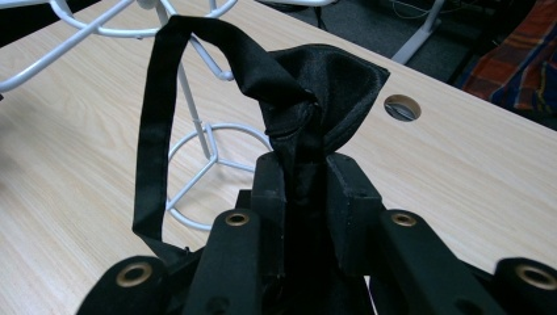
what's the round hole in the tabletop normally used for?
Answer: passing cables through
Which is the more distant of point (371,264) and point (196,163)? Answer in a sentence.
Answer: Point (196,163), it's more distant.
Depth order question: does point (22,15) come after the black fabric bag located at (322,85) going away from the camera? Answer yes or no.
Answer: Yes
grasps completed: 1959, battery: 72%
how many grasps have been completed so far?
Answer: 1959 grasps
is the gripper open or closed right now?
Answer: closed on some black fabric
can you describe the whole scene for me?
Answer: a black gripper is pinching a black fabric item with a strap loop over a light wood table. a white wire rack stands behind it on the left, and there's a round hole in the tabletop on the right. past the table you can see dark carpet and some orange plaid cloth.
Compute the norm of the vector from point (356,97) to the black fabric bag located at (322,85). Tell me briefly.
Answer: Looks like 1.2 centimetres.
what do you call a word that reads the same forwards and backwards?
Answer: a palindrome
